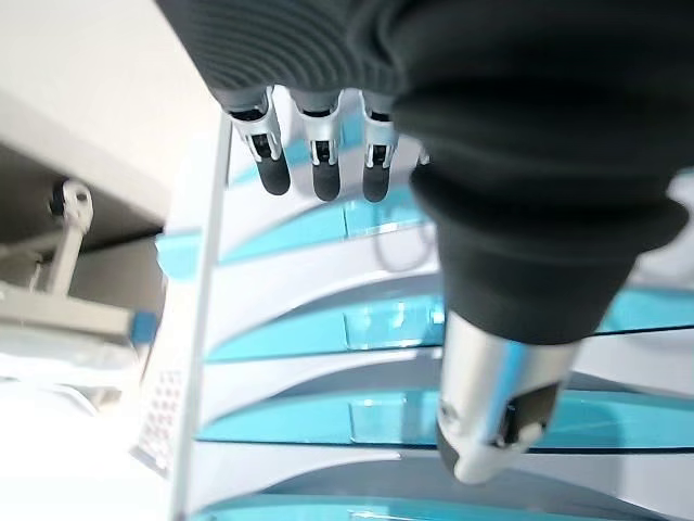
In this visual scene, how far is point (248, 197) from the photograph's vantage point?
37.2 centimetres

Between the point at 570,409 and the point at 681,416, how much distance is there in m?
0.047

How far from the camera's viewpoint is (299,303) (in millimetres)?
289

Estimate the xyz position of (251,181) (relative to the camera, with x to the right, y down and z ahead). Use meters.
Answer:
(-0.100, -0.117, 0.379)

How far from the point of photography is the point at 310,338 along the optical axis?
0.884ft

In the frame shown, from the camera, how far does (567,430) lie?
182 millimetres

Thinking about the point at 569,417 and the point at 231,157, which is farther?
the point at 231,157

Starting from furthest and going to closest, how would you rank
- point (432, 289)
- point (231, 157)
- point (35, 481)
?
point (35, 481) → point (231, 157) → point (432, 289)

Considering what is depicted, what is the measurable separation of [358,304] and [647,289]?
174 mm

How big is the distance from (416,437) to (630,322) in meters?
0.138

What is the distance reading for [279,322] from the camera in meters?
0.290

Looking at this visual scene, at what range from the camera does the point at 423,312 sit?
236mm

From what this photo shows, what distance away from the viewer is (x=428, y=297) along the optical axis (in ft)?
0.781

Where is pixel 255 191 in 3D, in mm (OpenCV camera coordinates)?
(-92, -104, 369)

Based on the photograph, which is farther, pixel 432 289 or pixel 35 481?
pixel 35 481

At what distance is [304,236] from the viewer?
12.25 inches

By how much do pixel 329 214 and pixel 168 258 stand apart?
325mm
